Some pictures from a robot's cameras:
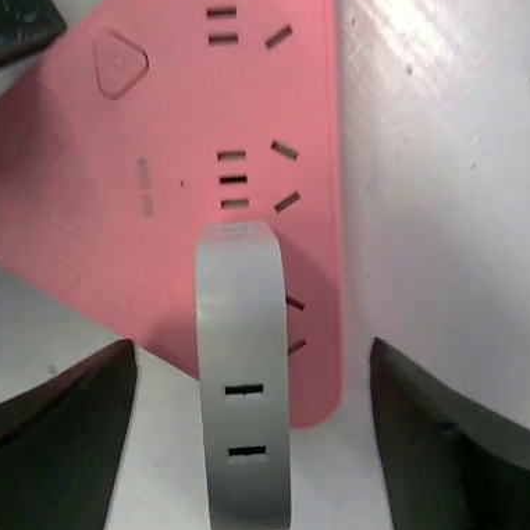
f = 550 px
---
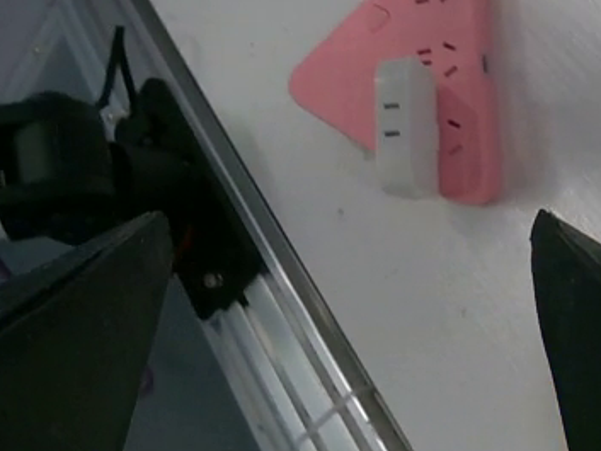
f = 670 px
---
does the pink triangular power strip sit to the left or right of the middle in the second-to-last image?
left
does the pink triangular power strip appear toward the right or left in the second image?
right
